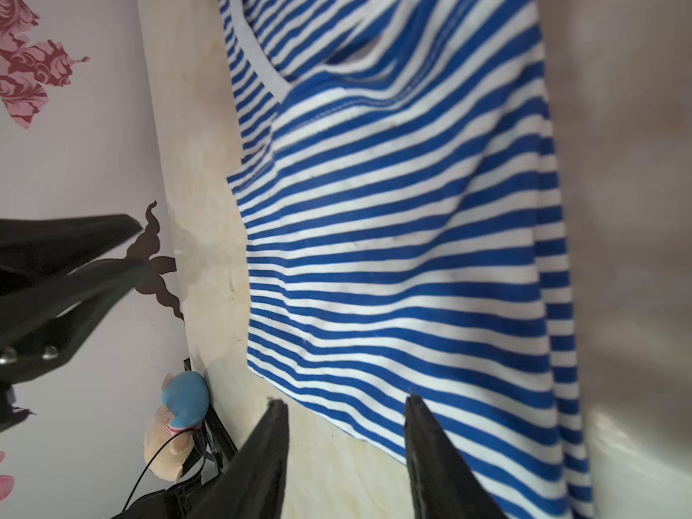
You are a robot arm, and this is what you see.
**What is the depth value of point (95, 104)?**
It's 0.486m away.

**Next: depth of point (327, 435) minus depth of point (642, 146).**
About 0.150m further away.

**Work out how far point (419, 295) is from the camera's viewpoint.**
I'd estimate 0.122m.

**Please identify which of point (64, 382) and point (426, 449) is nearest the camera.**
Point (426, 449) is nearer the lens.

